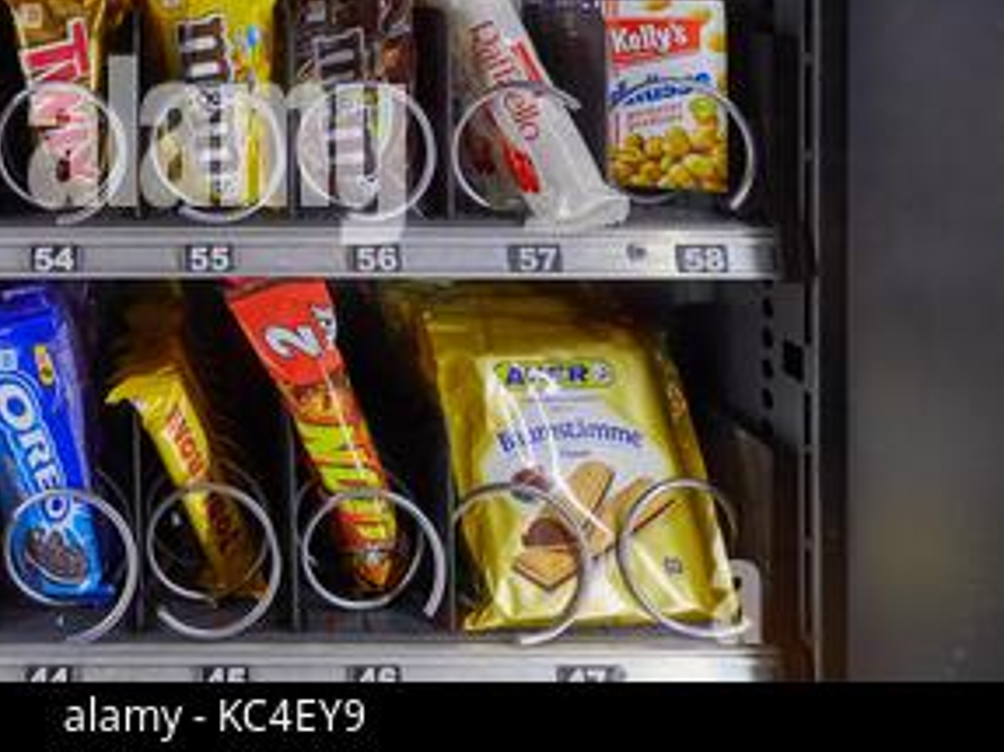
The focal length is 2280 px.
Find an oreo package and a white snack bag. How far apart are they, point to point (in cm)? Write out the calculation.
Oreo package: at (40, 438), depth ≈ 102.1 cm
White snack bag: at (512, 61), depth ≈ 101.2 cm
Gap in the image plane ≈ 26.9 cm
Depth gap = 102.1 - 101.2 = 0.9 cm
Total distance = √(gap in the image plane² + depth gap²) = √(26.9² + 0.9²) = 26.9 cm
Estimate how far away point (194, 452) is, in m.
1.017
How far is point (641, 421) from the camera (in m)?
1.041
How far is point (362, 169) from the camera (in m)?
1.007
